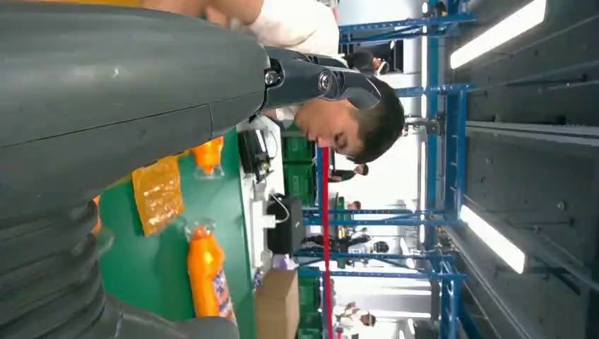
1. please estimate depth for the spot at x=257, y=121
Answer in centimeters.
Along the camera's viewing axis, the spot at x=257, y=121 is 102.6cm out.
